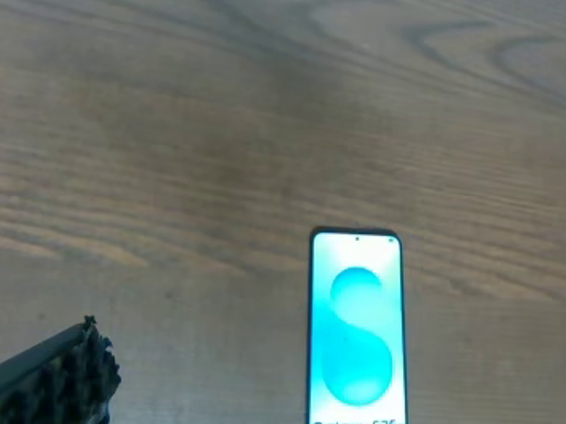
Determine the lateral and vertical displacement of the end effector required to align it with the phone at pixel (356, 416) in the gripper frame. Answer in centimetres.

0.4 to the right and 25.2 down

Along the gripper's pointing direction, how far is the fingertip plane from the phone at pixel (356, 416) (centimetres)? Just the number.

19.2

